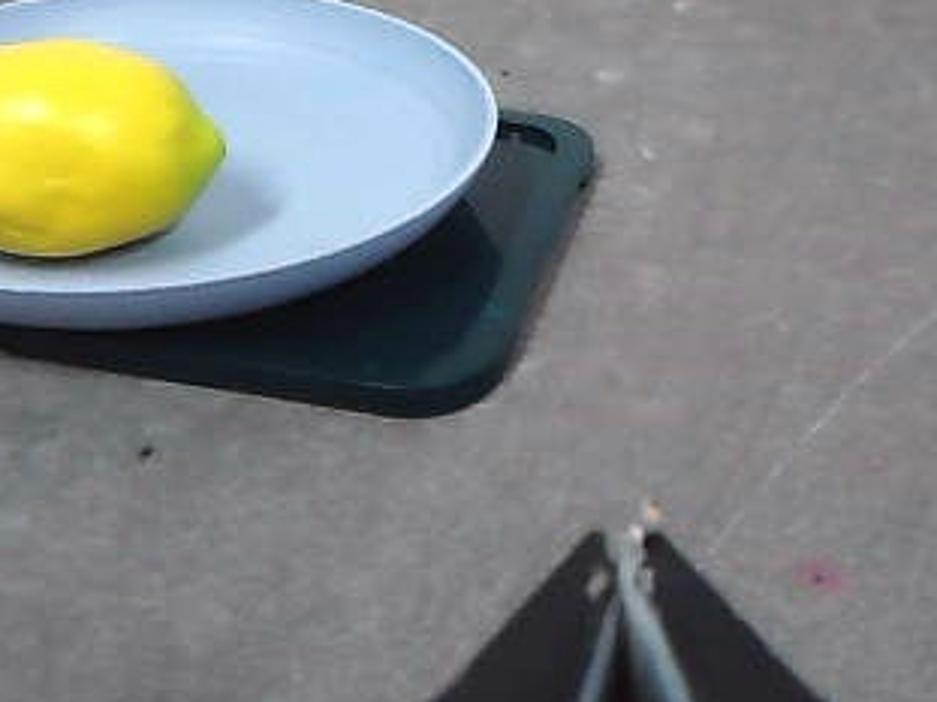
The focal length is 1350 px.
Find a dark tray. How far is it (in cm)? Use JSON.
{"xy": [414, 338], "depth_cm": 36.3}
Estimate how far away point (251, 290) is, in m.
0.35
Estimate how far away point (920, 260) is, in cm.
42.6
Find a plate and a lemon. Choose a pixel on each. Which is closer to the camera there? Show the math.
Plate: at (354, 119), depth ≈ 44.9 cm
Lemon: at (40, 149), depth ≈ 34.3 cm
Depths: 34.3 < 44.9
Answer: lemon
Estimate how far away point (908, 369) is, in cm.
37.6
